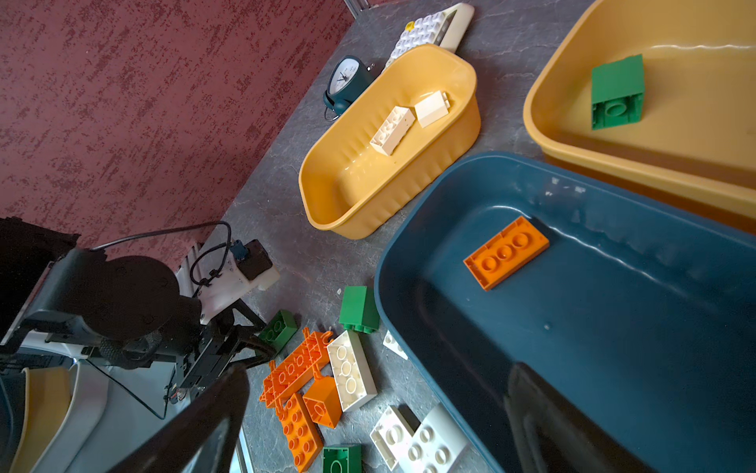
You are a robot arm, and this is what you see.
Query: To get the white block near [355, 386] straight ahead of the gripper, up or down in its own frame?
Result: down
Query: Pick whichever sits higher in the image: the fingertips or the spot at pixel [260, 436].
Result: the fingertips
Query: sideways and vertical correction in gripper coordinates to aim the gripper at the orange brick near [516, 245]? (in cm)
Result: right by 12 cm, down by 3 cm
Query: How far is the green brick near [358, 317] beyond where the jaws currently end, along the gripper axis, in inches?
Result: about 6 in
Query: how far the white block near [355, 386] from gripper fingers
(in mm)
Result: about 188 mm
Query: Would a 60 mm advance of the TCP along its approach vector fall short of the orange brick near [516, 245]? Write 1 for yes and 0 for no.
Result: 1
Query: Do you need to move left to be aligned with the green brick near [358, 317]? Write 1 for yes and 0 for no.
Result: 1
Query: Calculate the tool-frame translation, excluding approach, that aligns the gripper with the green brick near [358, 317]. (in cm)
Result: left by 2 cm, down by 11 cm
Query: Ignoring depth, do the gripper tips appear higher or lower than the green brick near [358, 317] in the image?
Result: lower
